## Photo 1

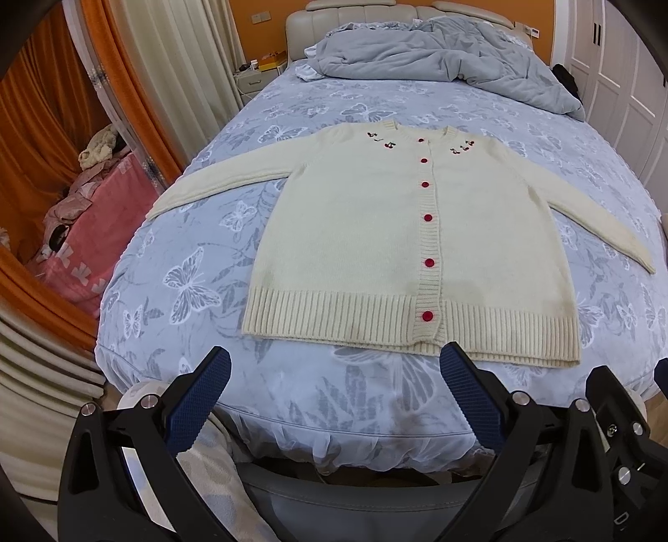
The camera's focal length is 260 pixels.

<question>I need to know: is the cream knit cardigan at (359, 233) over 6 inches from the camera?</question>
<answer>Yes</answer>
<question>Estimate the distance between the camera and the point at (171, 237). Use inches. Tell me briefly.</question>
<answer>Looks like 16.8 inches.</answer>
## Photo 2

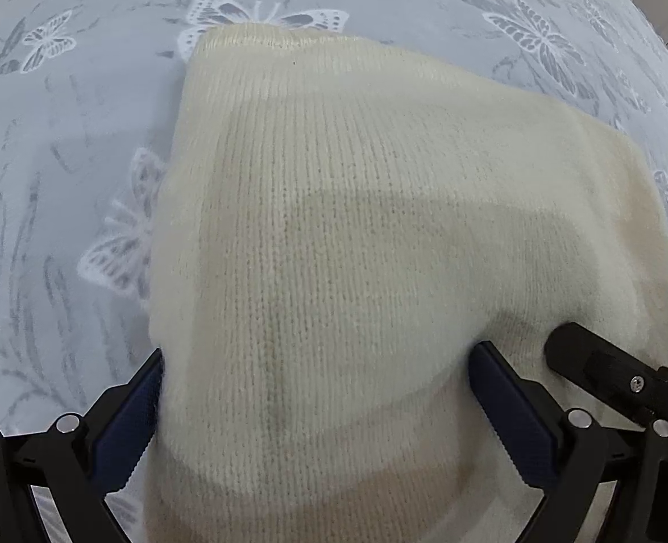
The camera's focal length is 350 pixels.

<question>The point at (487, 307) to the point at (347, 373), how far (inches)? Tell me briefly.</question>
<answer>Roughly 2.1 inches in a straight line.</answer>
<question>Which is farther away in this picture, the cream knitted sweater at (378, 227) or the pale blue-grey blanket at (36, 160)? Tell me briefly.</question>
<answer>the pale blue-grey blanket</answer>
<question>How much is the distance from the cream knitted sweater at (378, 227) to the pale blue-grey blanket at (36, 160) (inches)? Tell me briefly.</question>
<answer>approx 7.2 inches</answer>
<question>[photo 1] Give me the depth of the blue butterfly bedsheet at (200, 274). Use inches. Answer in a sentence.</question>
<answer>The blue butterfly bedsheet at (200, 274) sits about 14.4 inches away.</answer>
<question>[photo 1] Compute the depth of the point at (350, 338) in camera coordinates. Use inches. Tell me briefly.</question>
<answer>Approximately 10.9 inches.</answer>
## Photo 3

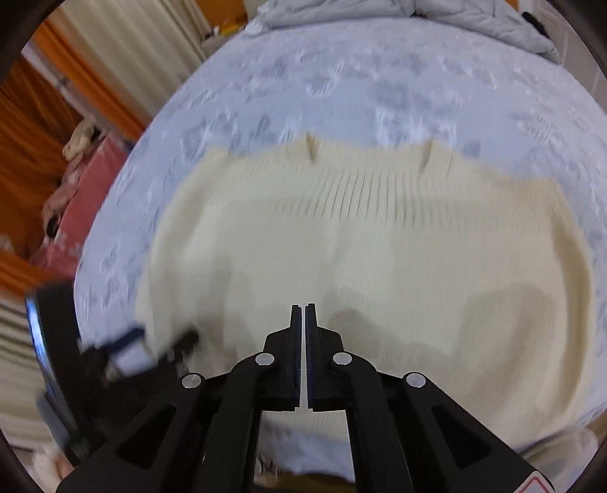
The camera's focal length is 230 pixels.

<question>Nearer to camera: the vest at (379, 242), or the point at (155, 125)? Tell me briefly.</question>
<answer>The vest at (379, 242), I think.</answer>
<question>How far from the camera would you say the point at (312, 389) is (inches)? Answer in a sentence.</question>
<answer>The point at (312, 389) sits about 2.7 inches away.</answer>
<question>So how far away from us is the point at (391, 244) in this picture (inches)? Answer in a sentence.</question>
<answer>The point at (391, 244) sits about 7.3 inches away.</answer>
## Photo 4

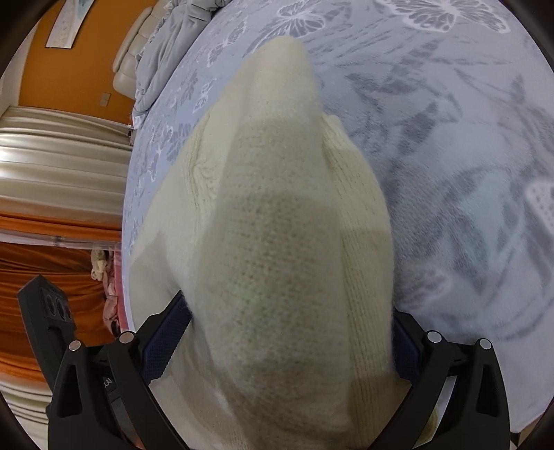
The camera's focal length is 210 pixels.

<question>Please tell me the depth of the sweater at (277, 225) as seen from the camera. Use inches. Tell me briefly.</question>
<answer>About 2.5 inches.</answer>
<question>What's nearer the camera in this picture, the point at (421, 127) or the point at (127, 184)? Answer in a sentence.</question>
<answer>The point at (421, 127) is in front.</answer>
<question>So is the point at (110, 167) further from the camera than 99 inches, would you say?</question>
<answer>No</answer>
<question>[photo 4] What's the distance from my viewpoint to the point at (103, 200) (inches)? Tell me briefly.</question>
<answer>Close to 48.5 inches.</answer>
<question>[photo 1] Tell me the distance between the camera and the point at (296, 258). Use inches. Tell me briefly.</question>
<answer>Approximately 13.9 inches.</answer>
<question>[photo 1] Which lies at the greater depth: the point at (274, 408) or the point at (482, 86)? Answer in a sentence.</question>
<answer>The point at (482, 86) is further away.</answer>
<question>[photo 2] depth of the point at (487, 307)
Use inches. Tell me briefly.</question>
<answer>Estimated at 4.4 inches.</answer>
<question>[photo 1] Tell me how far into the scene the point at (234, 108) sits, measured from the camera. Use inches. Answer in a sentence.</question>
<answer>I'd estimate 60.9 inches.</answer>
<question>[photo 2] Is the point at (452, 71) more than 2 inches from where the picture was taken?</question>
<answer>Yes</answer>
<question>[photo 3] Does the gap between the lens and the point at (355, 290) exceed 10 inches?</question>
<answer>No</answer>
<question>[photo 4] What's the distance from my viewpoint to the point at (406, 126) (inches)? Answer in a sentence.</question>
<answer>The point at (406, 126) sits about 3.4 inches away.</answer>
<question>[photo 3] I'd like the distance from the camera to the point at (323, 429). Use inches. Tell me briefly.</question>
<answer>6.1 inches, roughly.</answer>
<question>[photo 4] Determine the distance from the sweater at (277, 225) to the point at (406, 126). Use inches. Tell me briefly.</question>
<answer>Best guess: 3.4 inches.</answer>
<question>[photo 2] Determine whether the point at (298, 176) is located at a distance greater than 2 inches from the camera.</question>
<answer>Yes</answer>
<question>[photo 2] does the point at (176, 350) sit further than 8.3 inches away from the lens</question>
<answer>No</answer>
